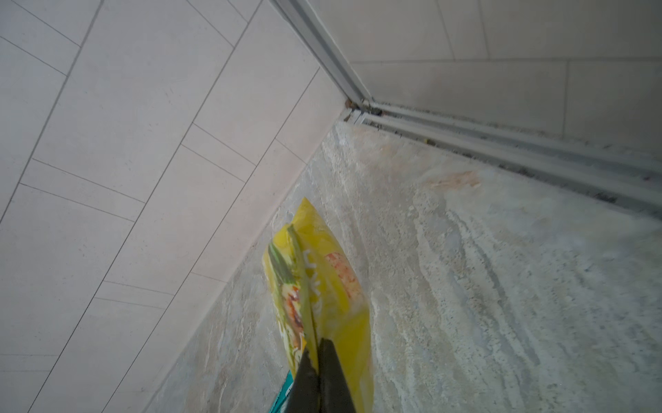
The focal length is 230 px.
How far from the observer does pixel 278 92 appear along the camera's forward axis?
0.408 m

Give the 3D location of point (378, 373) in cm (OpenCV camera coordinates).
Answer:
(5.7, 14.3, 22.9)

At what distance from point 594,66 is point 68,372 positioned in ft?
2.723

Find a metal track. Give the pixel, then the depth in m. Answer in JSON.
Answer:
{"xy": [501, 150], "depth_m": 0.247}

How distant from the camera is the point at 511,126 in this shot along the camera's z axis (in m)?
0.260

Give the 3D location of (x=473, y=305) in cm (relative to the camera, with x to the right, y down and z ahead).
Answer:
(13.2, 7.0, 19.9)

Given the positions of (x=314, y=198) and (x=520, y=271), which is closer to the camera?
(x=520, y=271)

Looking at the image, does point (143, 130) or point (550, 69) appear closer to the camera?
point (550, 69)

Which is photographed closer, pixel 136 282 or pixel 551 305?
pixel 551 305

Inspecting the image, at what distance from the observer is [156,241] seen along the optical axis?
421 mm

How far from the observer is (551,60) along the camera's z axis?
0.582ft

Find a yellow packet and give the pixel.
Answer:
[322,285]

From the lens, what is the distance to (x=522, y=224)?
0.650ft

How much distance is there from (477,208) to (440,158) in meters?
0.073

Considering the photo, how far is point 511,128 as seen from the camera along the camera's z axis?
25.8 cm

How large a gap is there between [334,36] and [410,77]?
13.3 cm

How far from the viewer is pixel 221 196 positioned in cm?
44.1

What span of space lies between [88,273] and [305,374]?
0.502 meters

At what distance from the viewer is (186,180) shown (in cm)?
40.3
